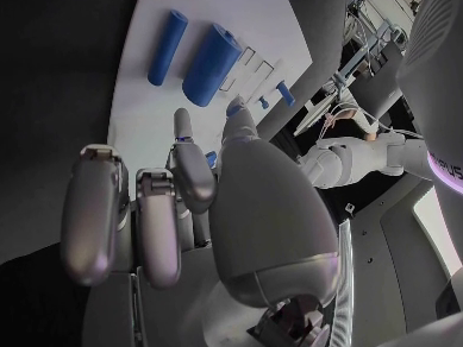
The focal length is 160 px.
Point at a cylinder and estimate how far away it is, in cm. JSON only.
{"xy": [219, 51], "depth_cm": 11.6}
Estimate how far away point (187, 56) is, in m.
0.137
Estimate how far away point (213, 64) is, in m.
0.123
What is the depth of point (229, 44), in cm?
11.2
